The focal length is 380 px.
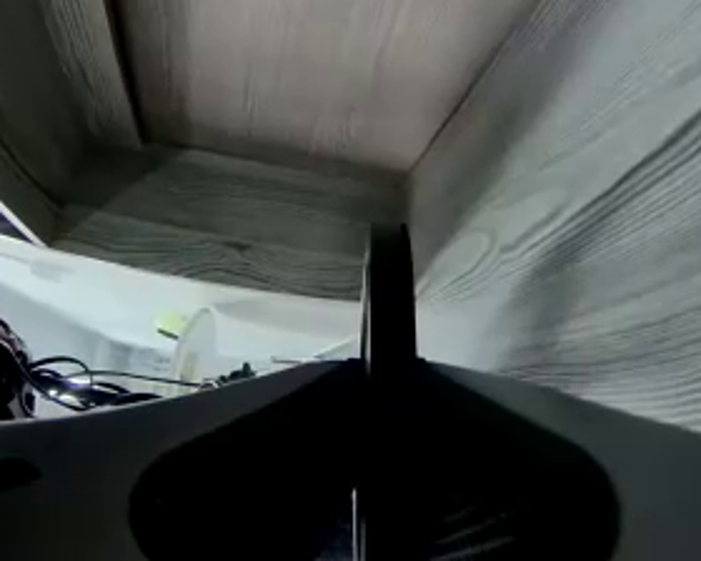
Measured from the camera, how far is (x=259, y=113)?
1.028 feet

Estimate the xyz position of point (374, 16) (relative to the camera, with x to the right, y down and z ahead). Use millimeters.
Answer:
(13, -174, 211)

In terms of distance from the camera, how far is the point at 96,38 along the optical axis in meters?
0.22

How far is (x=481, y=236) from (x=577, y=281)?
89mm

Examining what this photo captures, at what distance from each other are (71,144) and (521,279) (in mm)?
391

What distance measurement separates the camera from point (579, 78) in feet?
0.50

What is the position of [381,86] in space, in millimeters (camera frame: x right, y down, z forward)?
(23, -153, 272)

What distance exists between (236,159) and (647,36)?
1.200 ft

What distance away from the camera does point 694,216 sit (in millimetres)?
105

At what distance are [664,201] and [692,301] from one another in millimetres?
40

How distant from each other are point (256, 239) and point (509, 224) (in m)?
0.24

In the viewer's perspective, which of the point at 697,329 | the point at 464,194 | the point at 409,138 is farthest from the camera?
the point at 409,138

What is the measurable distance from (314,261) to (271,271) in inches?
1.66

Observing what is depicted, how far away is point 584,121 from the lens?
15.3 cm

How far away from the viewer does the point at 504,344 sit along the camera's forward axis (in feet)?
0.72

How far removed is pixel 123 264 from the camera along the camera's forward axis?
1.083 feet

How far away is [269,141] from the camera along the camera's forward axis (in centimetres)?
34.9

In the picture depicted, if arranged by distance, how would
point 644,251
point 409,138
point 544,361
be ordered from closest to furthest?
1. point 644,251
2. point 544,361
3. point 409,138

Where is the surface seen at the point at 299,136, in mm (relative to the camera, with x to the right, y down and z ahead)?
(-51, -134, 339)

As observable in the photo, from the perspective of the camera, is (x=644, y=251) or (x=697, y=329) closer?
(x=697, y=329)

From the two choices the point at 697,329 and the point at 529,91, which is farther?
the point at 529,91

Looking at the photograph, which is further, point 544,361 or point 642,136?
point 544,361

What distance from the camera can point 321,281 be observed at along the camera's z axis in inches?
14.70
